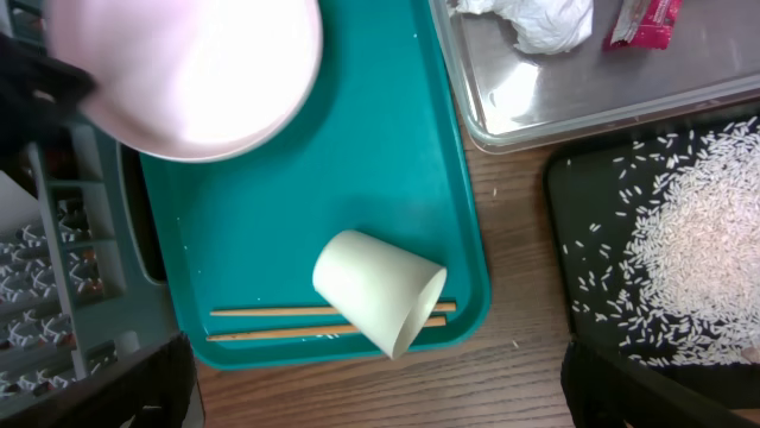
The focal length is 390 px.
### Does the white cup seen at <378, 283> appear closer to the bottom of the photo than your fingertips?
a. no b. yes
a

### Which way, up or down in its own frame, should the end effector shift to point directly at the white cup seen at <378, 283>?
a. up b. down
b

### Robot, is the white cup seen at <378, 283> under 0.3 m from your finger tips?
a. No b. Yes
b

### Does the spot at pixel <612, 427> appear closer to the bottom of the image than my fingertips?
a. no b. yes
b

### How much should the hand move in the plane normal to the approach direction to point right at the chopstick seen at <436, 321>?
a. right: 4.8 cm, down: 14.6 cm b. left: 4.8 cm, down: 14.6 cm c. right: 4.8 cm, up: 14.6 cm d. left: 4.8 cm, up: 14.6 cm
a

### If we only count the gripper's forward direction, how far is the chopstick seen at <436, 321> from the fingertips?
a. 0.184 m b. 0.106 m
a

